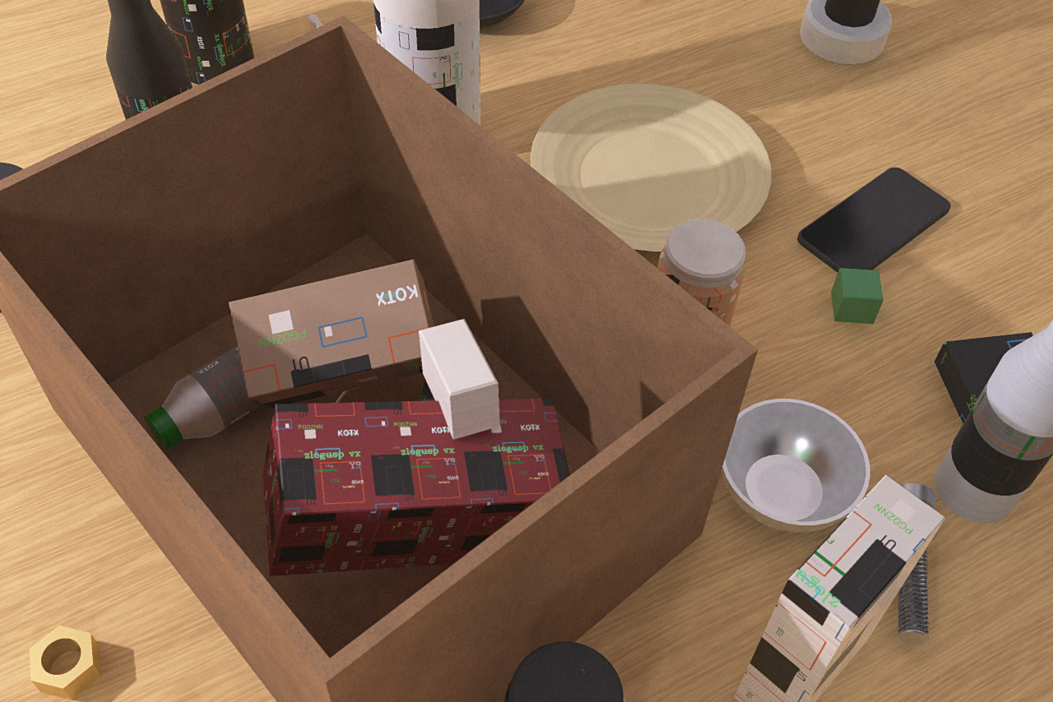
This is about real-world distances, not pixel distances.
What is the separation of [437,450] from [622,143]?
1.614ft

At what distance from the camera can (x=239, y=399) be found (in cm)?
84.7

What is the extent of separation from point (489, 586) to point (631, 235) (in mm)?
464

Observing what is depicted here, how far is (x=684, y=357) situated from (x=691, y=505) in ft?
0.38

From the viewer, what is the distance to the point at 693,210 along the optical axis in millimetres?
1024

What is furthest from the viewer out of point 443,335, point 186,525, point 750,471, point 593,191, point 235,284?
point 593,191

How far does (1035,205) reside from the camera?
1045mm

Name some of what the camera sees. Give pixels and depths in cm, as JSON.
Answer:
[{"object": "block", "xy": [460, 378], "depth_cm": 66.7}, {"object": "phone", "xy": [874, 222], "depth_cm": 101.5}]

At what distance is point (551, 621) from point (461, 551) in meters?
0.07

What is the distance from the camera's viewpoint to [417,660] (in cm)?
59.5

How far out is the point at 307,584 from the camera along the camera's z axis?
2.614 ft

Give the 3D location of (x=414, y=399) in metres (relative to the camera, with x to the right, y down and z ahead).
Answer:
(-0.087, 0.037, 0.894)

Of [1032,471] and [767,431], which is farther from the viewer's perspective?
[767,431]

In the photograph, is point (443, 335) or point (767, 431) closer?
point (443, 335)

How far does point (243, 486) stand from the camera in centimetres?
84.3

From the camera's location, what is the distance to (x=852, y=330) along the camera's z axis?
3.119 ft

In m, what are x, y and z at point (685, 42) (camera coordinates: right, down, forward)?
(0.162, -0.315, 1.175)

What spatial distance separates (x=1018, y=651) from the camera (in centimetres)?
78.3
